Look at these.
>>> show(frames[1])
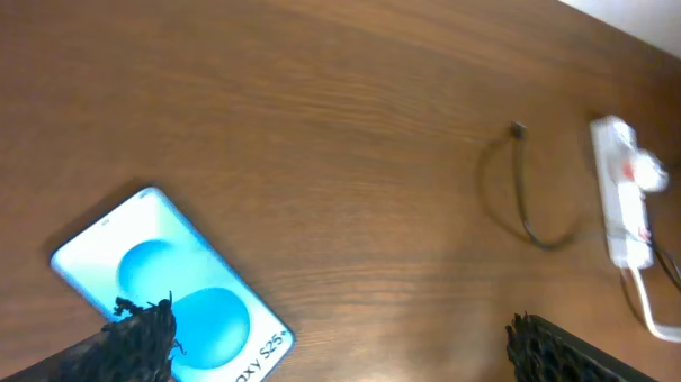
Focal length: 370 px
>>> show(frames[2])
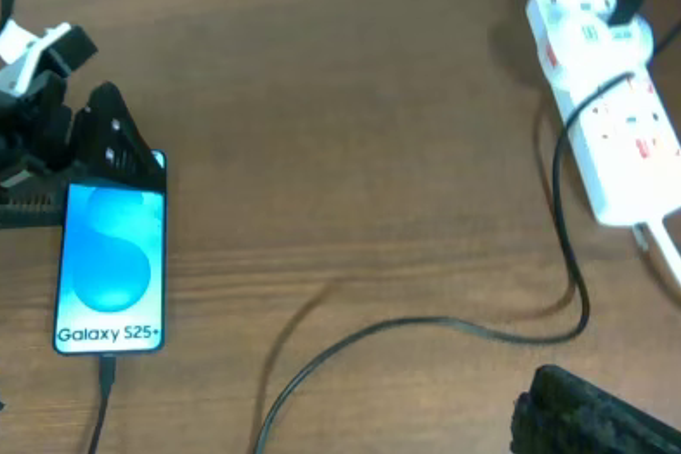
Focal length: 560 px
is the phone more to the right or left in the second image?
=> Left
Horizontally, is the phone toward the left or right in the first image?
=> Left
